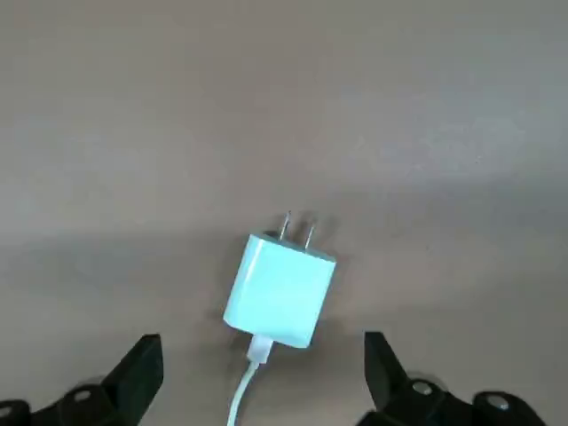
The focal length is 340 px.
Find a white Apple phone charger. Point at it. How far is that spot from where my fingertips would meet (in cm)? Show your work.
Where the fingertips would meet: at (266, 335), depth ≈ 15.6 cm
White Apple phone charger: at (280, 291), depth ≈ 15.2 cm
Ahead = object depth - fingertip depth = 15.2 - 15.6 = -0.4 cm
Right of the fingertips ≈ 0.6 cm
Down from the fingertips ≈ -2.0 cm
Distance = √(ahead² + right² + down²) = √((-0.4)² + 0.6² + (-2.0)²) = 2.1 cm
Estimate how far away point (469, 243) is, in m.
0.178
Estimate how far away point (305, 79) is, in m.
0.177
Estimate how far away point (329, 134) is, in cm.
17.8
